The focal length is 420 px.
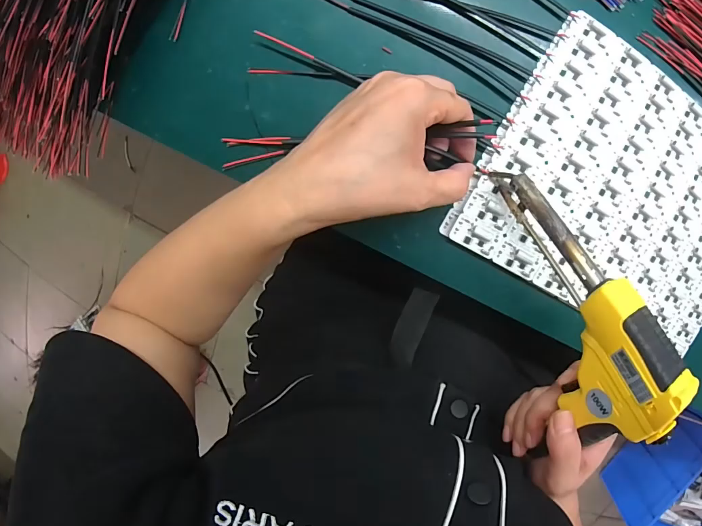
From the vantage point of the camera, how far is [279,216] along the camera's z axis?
21.4cm

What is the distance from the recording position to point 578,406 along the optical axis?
0.690ft

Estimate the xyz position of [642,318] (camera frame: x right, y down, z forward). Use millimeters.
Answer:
(144, 27, 170)

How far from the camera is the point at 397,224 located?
0.287 metres

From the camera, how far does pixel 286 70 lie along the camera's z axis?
10.41 inches

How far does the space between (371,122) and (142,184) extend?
119.3 centimetres

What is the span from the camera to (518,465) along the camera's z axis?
0.247 m

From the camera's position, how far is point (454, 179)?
0.231 meters

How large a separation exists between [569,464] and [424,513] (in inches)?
4.11

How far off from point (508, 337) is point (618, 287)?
25.0cm

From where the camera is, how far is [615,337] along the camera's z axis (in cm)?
17.6

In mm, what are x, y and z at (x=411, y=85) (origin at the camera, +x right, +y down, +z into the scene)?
(26, -90, 196)

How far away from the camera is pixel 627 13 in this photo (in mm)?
223

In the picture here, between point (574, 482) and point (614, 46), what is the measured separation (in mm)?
309

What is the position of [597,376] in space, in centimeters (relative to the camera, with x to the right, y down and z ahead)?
(13.3, 6.3, 19.3)

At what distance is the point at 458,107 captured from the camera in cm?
21.4

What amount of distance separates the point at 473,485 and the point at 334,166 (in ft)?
0.586

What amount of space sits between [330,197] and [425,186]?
2.06 inches
